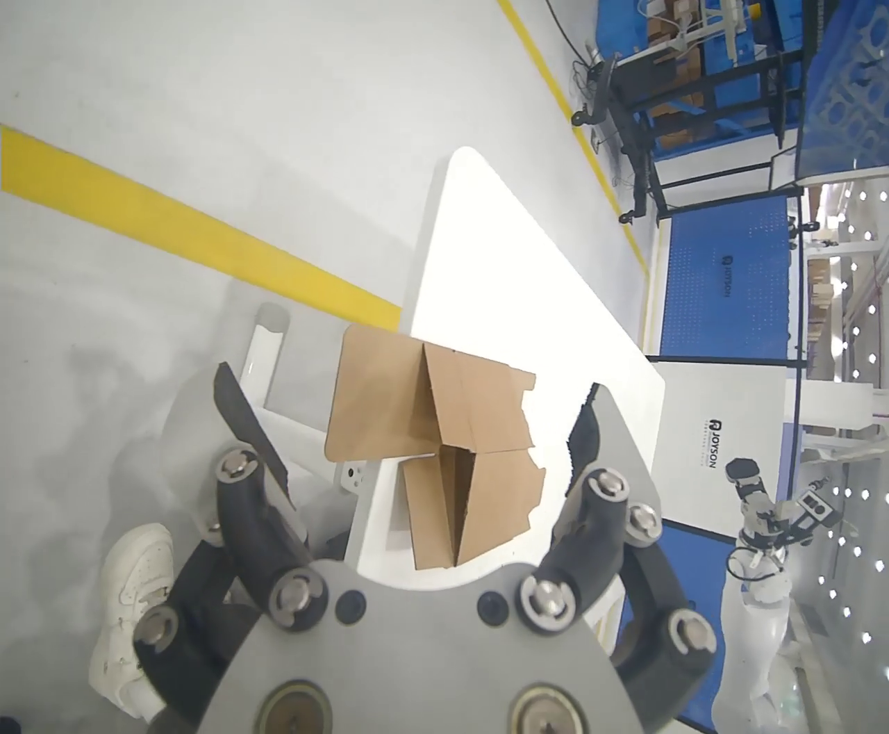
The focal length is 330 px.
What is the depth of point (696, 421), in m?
2.757
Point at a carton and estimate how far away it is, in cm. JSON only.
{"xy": [405, 396], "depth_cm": 21.5}
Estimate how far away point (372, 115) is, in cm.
88.7
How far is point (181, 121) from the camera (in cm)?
59.1
